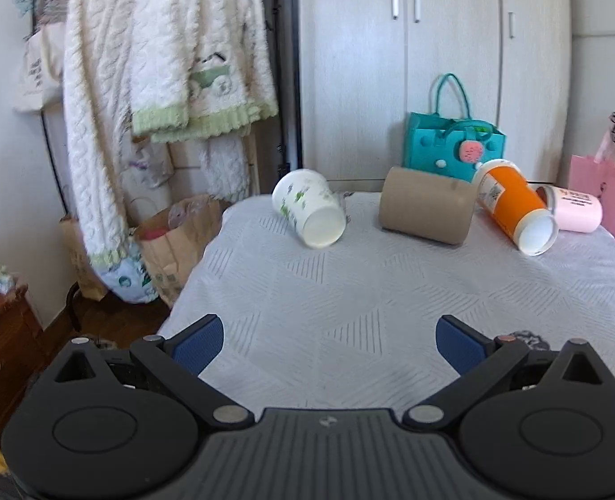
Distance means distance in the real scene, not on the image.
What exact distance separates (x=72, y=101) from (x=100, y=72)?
10.8 cm

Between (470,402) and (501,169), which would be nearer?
(470,402)

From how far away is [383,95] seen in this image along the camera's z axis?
92.8 cm

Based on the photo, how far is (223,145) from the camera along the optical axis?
0.991 metres

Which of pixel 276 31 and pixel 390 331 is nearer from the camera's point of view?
pixel 390 331

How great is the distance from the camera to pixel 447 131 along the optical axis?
78.5cm

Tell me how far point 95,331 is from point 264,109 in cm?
103.9

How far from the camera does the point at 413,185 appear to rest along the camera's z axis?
34.3cm

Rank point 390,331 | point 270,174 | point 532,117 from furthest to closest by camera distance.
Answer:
1. point 270,174
2. point 532,117
3. point 390,331

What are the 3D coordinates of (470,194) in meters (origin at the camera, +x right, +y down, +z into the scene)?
(0.174, -0.059, 0.324)

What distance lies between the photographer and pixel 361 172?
105.8 cm

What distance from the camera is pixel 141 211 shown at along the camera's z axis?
4.272ft

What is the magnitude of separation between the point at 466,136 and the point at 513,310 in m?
0.688

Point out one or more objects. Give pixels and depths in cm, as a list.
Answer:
- orange cup [516,207]: 33.0 cm
- white patterned cloth [366,303]: 28.0 cm
- brown cup [427,216]: 34.2 cm
- pink cup [574,207]: 34.7 cm
- teal bag [453,147]: 81.1 cm
- grey wardrobe [434,67]: 87.1 cm

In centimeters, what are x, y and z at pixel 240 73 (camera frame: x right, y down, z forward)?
(-15.9, -40.5, 68.2)

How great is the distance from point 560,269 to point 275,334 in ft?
1.051

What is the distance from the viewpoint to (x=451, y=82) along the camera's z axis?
0.879 m

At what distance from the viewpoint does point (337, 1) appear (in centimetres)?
78.1
